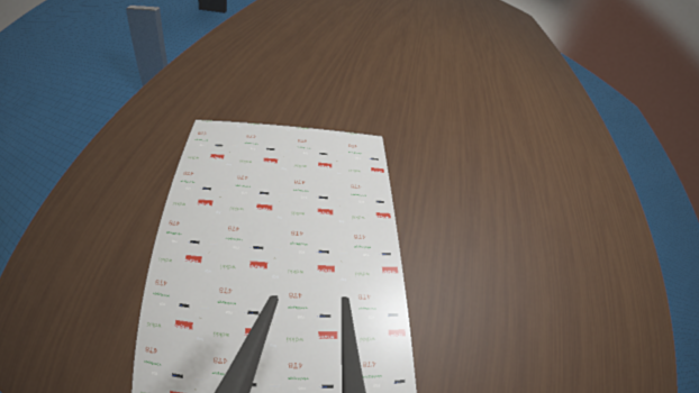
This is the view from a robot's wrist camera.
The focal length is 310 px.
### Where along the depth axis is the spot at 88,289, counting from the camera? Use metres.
0.182 m

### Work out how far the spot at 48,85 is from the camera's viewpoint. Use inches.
49.3 in

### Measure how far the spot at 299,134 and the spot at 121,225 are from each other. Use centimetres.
20.0 cm

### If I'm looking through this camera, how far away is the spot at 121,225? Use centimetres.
22.1 cm

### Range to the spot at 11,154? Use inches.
37.1 in

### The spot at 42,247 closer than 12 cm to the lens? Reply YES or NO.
NO

